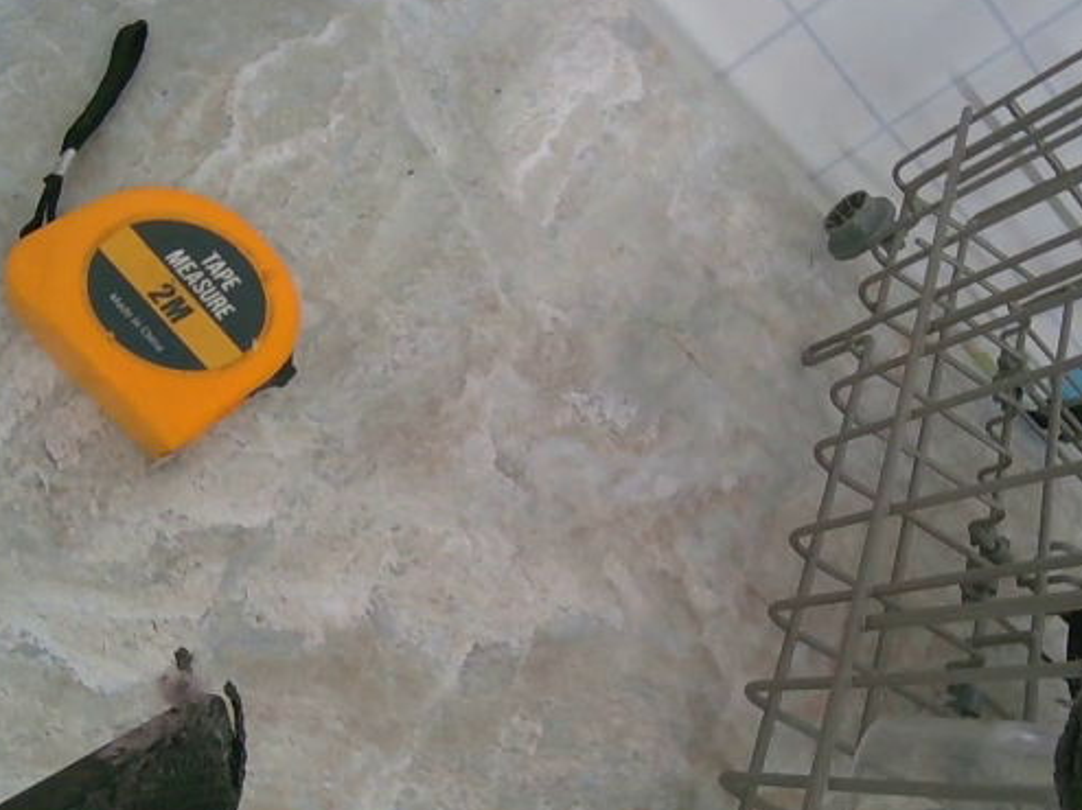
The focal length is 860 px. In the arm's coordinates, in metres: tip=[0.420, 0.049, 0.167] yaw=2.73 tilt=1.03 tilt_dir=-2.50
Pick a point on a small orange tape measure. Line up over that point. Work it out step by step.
Small orange tape measure: pixel (152, 292)
Spot straight below the gripper: (247, 757)
Error right in the image ≈ -0.044 m
Error up in the image ≈ 0.108 m
Image right, in the arm's axes = (cos(yaw), sin(yaw)) = (cos(2.73), sin(2.73)) = (-0.916, 0.400)
Image up, in the arm's axes = (-sin(yaw), cos(yaw)) = (-0.400, -0.916)
Move = error right × image right + error up × image up = -0.044 × (-0.916, 0.400) + 0.108 × (-0.400, -0.916) = (-0.003, -0.117) m
New position = tip + move = (0.420, 0.049) + (-0.003, -0.117) = (0.417, -0.068) m
Distance to move = √((-0.003)² + (-0.117)²) = 0.117 m
Lined up to begin with (within 0.02 m)? 0.117 ≥ 0.02, so no
